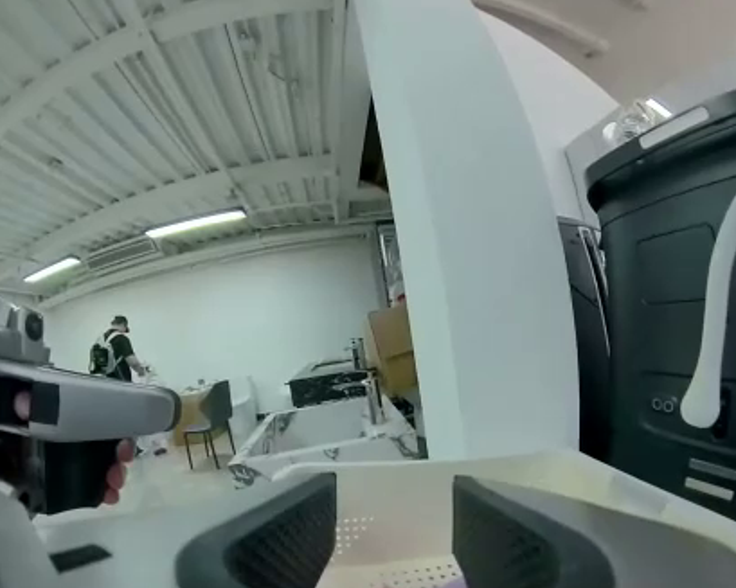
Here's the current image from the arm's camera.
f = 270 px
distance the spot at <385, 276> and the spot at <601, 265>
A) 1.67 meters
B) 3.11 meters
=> A
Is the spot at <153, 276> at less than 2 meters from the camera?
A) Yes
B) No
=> B
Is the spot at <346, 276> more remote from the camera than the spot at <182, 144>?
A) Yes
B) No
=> A
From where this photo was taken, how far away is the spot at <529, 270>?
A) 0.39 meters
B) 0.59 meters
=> A
